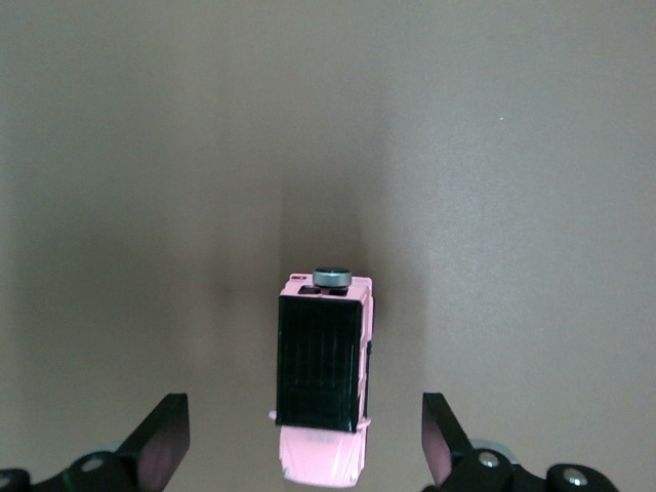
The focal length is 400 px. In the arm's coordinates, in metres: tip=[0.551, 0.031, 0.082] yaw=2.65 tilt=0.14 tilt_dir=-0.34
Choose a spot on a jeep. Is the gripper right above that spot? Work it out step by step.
Jeep: pixel (322, 377)
Where the gripper would land: (320, 366)
Gap right in the picture ≈ 0.001 m
Gap up in the picture ≈ -0.005 m
Picture right, in the arm's axes = (cos(yaw), sin(yaw)) = (cos(2.65), sin(2.65)) = (-0.882, 0.472)
Picture up, in the arm's axes = (-sin(yaw), cos(yaw)) = (-0.472, -0.882)
Move = gap right × picture right + gap up × picture up = 0.001 × (-0.882, 0.472) + (-0.005) × (-0.472, -0.882) = (0.001, 0.005) m
Target = tip + move = (0.551, 0.031) + (0.001, 0.005) = (0.552, 0.036) m
Distance to move = √(0.001² + 0.005²) = 0.005 m
Lined up (within 0.02 m)? 0.005 < 0.02, so yes
